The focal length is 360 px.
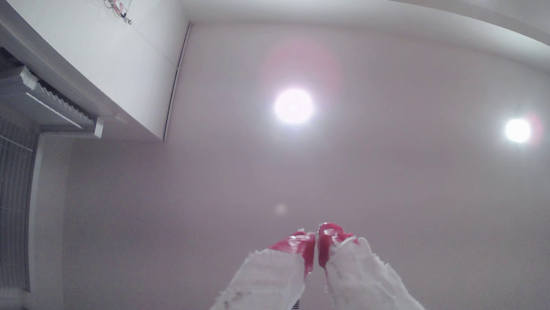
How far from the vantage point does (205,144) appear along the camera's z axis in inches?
40.04

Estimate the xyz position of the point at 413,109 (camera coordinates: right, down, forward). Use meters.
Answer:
(0.407, -0.137, 0.996)

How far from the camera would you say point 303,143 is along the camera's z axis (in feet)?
3.27

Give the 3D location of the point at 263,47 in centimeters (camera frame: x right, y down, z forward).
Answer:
(-3.7, -33.0, 107.1)

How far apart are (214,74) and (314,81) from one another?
0.30 metres

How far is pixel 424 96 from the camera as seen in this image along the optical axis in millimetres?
1002

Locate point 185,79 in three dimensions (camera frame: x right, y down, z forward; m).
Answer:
(-0.277, -0.234, 1.069)

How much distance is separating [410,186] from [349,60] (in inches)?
16.33

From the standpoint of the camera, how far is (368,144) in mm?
982

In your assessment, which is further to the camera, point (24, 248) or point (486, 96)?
point (486, 96)

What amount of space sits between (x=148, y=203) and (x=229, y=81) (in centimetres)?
43.5

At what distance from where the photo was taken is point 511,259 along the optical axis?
86.5 centimetres

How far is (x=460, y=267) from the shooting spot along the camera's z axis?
0.88 metres

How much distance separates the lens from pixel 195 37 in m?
1.10

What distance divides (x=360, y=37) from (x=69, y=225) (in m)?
1.14

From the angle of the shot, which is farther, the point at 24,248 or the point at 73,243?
the point at 73,243

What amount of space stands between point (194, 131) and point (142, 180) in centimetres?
21.5

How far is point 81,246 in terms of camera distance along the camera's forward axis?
98.0 cm

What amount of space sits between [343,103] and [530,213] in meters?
0.74

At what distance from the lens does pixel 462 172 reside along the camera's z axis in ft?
3.09
